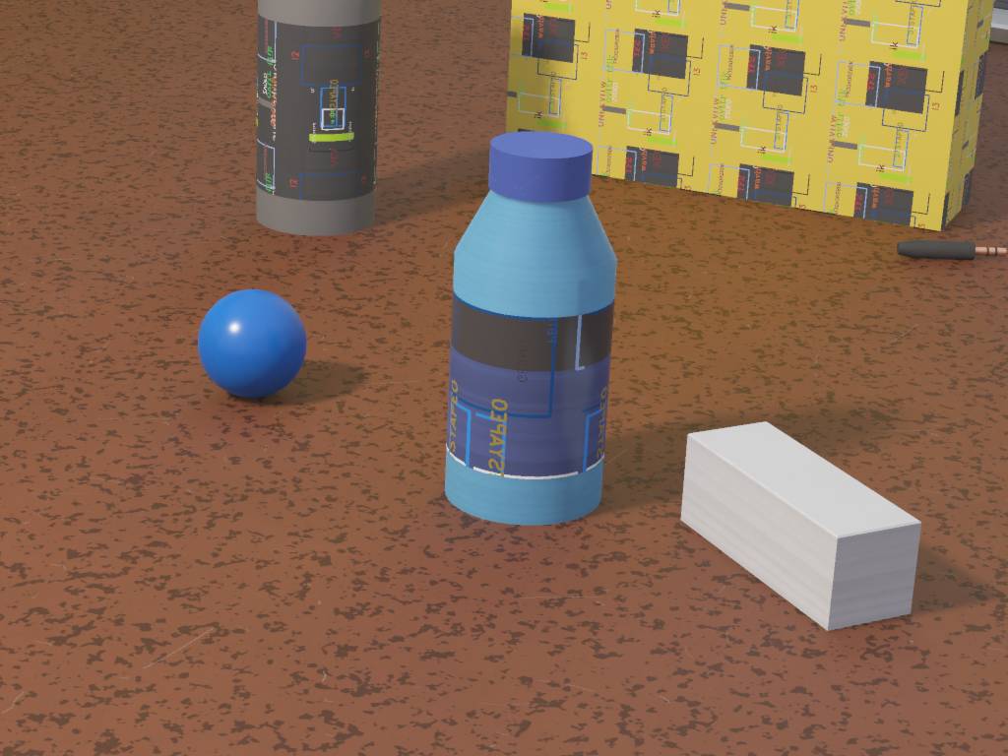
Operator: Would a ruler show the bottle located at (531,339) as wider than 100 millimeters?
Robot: No
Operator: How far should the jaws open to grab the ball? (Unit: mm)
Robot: 36
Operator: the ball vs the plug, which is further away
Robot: plug
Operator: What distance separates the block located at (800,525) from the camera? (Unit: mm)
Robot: 635
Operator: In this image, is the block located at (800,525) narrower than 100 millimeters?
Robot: Yes
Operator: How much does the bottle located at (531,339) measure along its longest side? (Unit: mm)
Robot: 116
